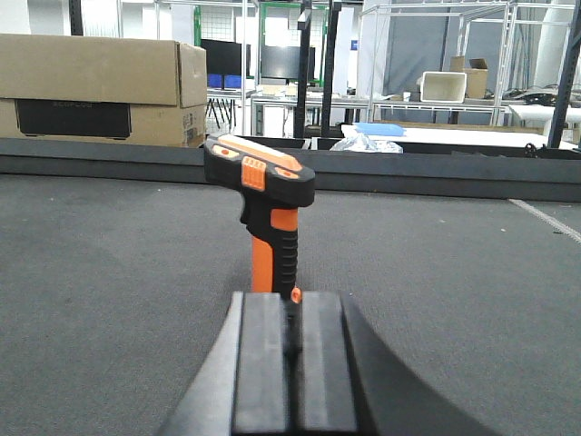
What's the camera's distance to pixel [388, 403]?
2.9 in
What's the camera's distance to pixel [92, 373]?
14.6 in
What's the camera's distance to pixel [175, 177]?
38.8 in
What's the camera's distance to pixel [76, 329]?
17.0 in
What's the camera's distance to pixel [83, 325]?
17.3 in
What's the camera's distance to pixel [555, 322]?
18.7 in
